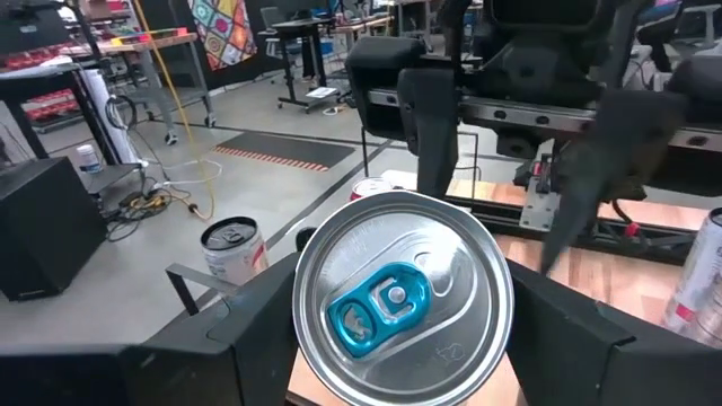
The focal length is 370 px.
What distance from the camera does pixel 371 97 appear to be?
209 mm

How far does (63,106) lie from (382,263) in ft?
17.292

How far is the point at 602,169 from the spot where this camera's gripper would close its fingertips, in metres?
0.097

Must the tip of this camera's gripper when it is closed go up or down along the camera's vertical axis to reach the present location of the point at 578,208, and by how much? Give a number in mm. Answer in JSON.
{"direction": "up", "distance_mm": 18}

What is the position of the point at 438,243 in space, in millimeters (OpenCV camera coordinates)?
(18, 9, 90)

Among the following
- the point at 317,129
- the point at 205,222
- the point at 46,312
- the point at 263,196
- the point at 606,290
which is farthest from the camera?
the point at 317,129

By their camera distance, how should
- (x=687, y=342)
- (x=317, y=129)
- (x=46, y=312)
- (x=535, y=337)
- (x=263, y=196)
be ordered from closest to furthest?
(x=687, y=342), (x=535, y=337), (x=46, y=312), (x=263, y=196), (x=317, y=129)

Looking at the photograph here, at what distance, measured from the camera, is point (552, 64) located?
0.164 metres

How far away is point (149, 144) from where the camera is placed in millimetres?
3791

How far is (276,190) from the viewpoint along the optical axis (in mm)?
2750

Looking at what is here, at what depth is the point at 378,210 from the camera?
0.311 ft

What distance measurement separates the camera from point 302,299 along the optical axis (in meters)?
0.089

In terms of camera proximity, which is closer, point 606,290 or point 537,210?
point 606,290

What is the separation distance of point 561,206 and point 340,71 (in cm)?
512.7

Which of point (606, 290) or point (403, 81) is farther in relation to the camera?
point (606, 290)

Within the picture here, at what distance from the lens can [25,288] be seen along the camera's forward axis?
1890 mm

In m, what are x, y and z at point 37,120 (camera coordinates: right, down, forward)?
(-3.509, -0.927, 3.885)

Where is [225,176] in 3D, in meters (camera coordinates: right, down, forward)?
(-1.155, -0.248, 3.027)

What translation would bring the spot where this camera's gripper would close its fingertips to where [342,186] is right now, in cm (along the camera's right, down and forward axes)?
(-17.1, -16.4, 258.1)

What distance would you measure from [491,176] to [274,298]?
8.667 ft

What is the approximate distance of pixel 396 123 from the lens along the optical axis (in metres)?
0.222

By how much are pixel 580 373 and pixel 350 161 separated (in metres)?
3.002

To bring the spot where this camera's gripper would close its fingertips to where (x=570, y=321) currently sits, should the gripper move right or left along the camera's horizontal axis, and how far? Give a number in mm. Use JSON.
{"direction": "right", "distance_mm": 29}

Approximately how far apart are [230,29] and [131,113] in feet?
7.487

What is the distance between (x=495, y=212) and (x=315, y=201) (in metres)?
1.970

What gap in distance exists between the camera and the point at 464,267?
8.7 centimetres

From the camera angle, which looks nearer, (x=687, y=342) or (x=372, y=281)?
(x=687, y=342)
